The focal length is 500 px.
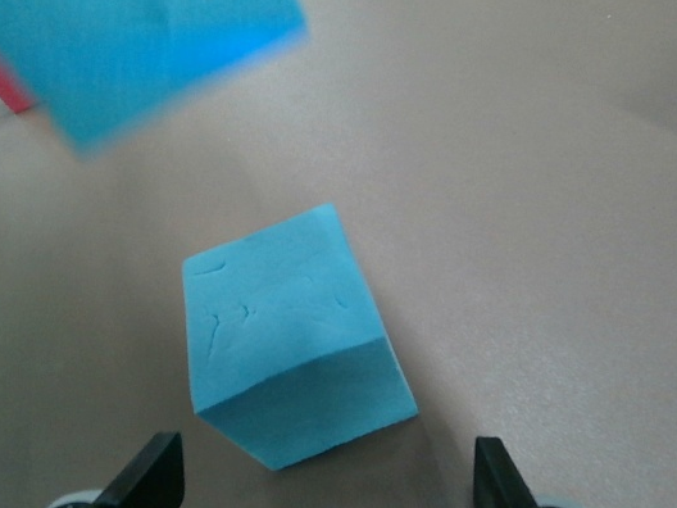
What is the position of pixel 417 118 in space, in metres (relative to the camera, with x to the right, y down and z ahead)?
(0.047, -0.079, 0.292)

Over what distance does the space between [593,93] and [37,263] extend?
33.4 cm

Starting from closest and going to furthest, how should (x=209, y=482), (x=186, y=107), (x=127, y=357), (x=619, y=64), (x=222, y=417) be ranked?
(x=222, y=417)
(x=209, y=482)
(x=127, y=357)
(x=619, y=64)
(x=186, y=107)

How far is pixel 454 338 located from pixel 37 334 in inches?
8.47

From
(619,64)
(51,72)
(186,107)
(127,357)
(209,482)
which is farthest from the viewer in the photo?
(186,107)

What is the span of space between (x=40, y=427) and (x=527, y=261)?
0.229m

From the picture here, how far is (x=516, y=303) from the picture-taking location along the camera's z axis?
199 millimetres

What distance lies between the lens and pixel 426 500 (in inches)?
6.39

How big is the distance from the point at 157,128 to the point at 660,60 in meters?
0.325

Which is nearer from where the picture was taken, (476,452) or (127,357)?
(476,452)

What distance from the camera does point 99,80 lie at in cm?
12.3

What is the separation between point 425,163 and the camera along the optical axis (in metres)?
0.265

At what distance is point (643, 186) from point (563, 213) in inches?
1.48

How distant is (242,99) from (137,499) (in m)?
0.292

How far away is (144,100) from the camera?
126 mm

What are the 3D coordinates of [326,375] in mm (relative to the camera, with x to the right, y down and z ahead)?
(-3, 35, 143)

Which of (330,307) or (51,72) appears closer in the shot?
(51,72)

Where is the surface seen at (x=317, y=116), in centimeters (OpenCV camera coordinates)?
(-1.3, -8.8, 32.0)

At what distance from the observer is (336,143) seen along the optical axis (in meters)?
0.297

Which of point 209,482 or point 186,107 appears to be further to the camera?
point 186,107

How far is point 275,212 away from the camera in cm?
27.4

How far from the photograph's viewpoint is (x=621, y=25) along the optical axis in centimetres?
29.4

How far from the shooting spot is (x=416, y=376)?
0.192 metres
